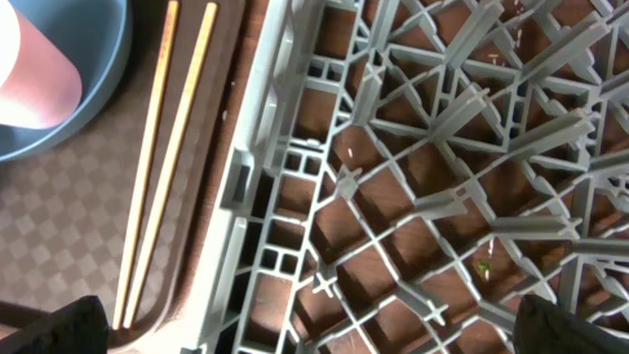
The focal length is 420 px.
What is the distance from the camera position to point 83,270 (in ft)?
0.95

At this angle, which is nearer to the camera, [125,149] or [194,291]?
[194,291]

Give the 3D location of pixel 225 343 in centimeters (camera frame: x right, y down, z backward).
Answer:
(-5.7, 10.6, -26.6)

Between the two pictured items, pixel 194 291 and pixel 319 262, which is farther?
pixel 319 262

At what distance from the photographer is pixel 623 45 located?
291mm

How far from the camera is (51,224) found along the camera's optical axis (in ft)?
0.97

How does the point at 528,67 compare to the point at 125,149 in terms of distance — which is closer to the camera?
the point at 528,67

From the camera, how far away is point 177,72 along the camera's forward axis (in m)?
0.31

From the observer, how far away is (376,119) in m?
0.28

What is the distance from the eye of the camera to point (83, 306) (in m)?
0.09

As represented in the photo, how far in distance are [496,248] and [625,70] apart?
15.1 cm

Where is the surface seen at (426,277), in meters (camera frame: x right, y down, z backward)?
(0.073, 0.065, -0.276)

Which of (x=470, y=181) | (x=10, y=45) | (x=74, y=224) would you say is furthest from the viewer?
(x=74, y=224)

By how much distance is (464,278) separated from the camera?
27.1 centimetres

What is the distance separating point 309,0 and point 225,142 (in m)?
0.11

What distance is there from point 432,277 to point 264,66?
0.577 feet

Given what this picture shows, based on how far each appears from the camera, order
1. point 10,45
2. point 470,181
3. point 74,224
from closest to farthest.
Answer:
1. point 10,45
2. point 470,181
3. point 74,224

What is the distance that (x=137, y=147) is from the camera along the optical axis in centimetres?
30.1

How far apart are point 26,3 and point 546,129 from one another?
376mm

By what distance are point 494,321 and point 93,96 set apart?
0.959ft

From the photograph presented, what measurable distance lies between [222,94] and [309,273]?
14.0 cm

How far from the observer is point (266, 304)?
0.929ft

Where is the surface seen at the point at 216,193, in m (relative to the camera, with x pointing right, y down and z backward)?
(-0.069, 0.011, -0.294)
